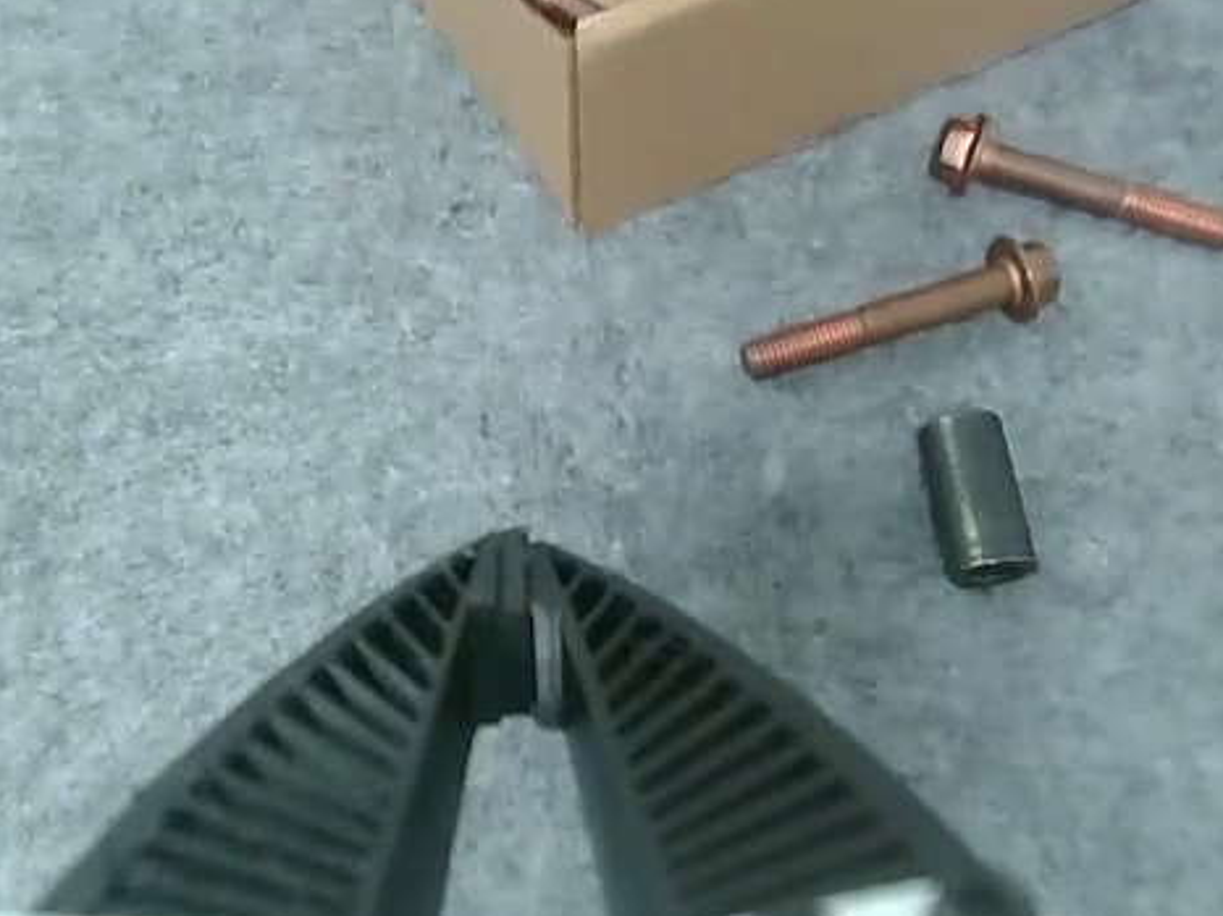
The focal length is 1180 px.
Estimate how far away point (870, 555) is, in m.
0.253
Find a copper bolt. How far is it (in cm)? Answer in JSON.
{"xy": [1014, 284], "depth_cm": 27.3}
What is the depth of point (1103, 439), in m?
0.268
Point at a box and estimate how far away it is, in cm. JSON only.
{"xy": [757, 30], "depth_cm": 25.8}
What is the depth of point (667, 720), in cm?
9.9
